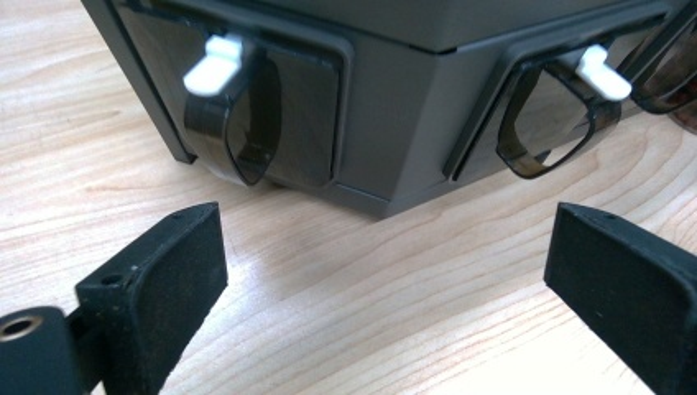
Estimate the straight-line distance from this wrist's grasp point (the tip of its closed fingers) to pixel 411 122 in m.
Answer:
0.04

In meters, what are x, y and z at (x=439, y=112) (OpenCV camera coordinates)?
(0.033, -0.031, 0.128)

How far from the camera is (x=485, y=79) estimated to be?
12.5 centimetres

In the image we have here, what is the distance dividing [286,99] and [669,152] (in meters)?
0.29

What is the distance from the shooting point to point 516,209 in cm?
22.3

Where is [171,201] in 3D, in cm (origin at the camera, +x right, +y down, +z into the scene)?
(-10.4, 0.2, 21.0)

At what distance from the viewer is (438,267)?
0.20 metres

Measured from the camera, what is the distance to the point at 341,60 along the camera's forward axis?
0.362ft

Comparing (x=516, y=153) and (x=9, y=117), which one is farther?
(x=9, y=117)

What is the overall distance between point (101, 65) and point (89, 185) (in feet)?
0.36

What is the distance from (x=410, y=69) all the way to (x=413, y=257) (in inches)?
4.63

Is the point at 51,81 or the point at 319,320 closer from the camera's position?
the point at 319,320

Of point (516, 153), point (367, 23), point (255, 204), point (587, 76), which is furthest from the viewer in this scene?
point (255, 204)

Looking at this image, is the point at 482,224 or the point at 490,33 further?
the point at 482,224

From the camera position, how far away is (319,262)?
0.641 ft

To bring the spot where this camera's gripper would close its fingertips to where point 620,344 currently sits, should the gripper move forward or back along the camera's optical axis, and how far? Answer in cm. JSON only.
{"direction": "back", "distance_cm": 4.1}

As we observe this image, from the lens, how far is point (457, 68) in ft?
0.36

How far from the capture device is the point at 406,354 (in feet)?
0.56

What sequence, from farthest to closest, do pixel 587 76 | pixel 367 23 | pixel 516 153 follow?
pixel 516 153
pixel 587 76
pixel 367 23

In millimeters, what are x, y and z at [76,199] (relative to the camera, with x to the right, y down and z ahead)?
(-158, 1, 205)

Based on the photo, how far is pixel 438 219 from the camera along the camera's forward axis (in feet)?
0.71

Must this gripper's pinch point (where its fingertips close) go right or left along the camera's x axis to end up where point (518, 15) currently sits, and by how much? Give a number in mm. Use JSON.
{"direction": "right", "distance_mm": 41}

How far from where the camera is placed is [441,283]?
19.3cm

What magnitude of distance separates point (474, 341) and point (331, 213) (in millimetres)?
102

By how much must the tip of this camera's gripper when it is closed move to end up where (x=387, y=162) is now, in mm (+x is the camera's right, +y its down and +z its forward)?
(7, -23, 39)

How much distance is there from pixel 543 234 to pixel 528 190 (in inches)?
1.28

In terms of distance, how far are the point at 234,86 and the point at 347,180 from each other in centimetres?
7.7
